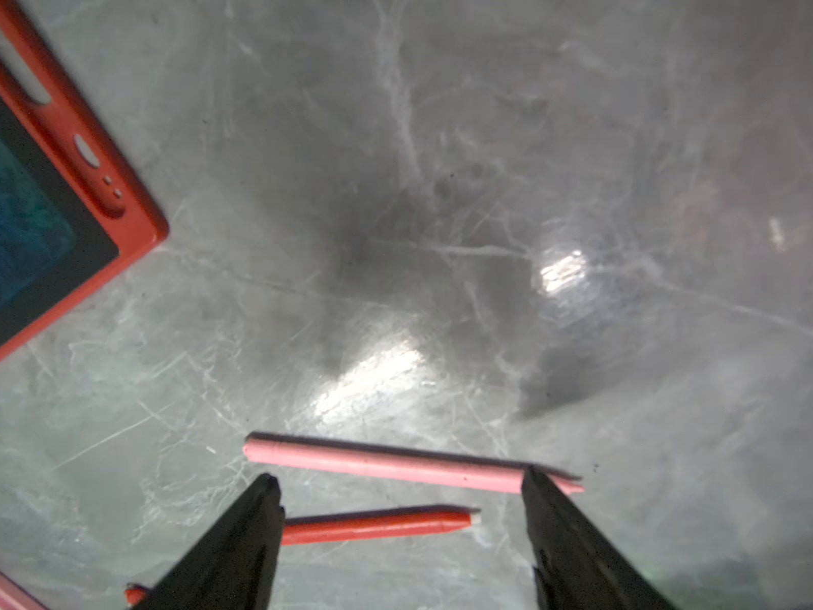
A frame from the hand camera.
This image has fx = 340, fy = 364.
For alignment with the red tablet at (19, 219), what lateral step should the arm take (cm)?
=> Close to 11.2 centimeters to the left.
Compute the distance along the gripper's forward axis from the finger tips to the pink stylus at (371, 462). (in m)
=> Roughly 0.023 meters.
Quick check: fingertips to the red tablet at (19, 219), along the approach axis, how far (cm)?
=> The red tablet at (19, 219): 4.0 centimeters.
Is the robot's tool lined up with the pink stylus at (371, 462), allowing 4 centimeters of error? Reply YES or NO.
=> YES.
